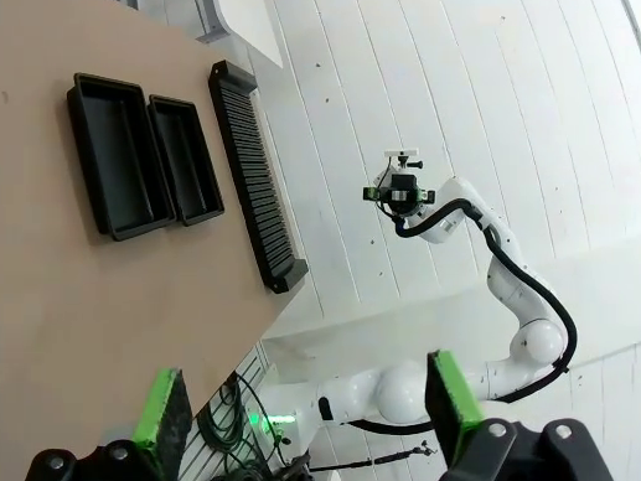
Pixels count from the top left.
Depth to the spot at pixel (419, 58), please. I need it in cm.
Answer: The spot at pixel (419, 58) sits about 189.8 cm away.
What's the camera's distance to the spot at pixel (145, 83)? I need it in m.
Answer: Approximately 0.599 m.
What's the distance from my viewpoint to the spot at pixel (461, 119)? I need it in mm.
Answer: It's about 1897 mm away.
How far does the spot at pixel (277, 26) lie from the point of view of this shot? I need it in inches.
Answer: It's roughly 79.3 in from the lens.
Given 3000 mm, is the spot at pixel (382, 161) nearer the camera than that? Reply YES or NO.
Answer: YES
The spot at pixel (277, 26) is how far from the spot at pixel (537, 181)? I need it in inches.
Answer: It's about 56.5 in.
